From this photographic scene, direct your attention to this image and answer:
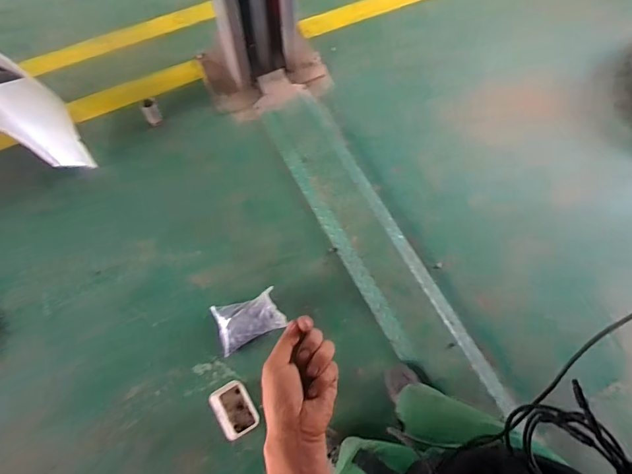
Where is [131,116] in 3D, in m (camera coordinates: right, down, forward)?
(-0.742, -0.485, 1.628)

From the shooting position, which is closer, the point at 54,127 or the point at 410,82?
the point at 54,127

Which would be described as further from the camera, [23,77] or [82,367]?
[23,77]

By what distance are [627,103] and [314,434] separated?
6.612ft

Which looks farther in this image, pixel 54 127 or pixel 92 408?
pixel 54 127

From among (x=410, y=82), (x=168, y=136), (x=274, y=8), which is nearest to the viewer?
(x=274, y=8)

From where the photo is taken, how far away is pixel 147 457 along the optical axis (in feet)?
4.44

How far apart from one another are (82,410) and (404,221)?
1.31 metres

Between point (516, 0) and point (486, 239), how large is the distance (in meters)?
1.24

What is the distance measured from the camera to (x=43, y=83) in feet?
5.43

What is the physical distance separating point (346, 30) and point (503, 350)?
1.56 metres

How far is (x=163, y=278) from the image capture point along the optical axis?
4.872ft

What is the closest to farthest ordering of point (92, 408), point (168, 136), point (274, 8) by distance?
1. point (92, 408)
2. point (274, 8)
3. point (168, 136)

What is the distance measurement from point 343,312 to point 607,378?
949mm

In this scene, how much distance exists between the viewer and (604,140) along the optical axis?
5.375 feet

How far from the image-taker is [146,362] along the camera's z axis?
1.38 meters

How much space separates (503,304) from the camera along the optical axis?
1.47m

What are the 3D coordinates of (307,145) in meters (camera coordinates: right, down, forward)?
(-0.033, -0.368, 1.626)

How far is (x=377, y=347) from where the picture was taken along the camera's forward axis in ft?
4.75

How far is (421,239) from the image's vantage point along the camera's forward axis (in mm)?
1555

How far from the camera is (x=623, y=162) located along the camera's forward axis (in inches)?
63.65

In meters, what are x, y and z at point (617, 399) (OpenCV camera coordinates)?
(1.038, 0.558, 1.394)

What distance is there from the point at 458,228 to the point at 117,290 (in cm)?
129.6
